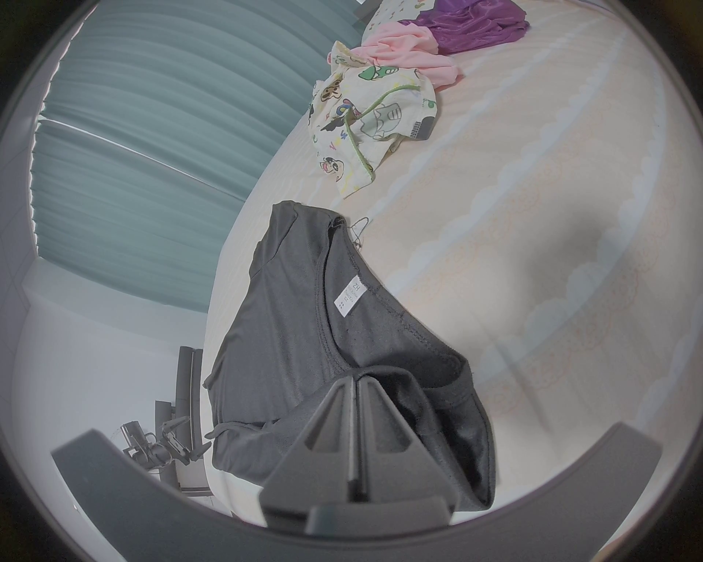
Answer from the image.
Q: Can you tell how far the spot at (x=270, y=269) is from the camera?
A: Estimated at 30.7 cm.
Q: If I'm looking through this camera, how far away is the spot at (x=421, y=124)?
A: 14.9 cm, roughly.
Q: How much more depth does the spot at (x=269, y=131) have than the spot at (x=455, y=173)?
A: The spot at (x=269, y=131) is 93.4 cm farther back.
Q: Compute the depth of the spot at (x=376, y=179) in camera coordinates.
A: That's 18.8 cm.
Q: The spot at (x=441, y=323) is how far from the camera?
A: 10.5 cm, roughly.
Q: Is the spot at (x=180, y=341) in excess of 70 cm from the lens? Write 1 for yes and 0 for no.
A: 1
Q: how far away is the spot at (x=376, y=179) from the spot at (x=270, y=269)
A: ~22.1 cm
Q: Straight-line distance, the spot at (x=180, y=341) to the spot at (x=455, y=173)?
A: Looks like 263.6 cm.
